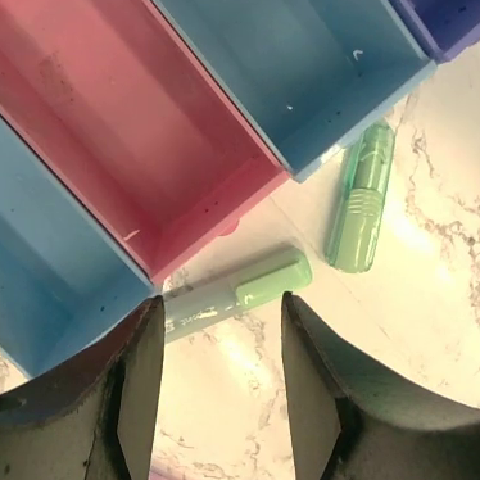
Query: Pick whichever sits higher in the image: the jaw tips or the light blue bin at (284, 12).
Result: the light blue bin at (284, 12)
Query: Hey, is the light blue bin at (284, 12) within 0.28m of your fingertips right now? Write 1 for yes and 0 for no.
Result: 1
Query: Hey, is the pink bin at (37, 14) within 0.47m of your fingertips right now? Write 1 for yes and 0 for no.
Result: 1
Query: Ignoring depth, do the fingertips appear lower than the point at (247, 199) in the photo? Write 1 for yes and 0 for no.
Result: 1
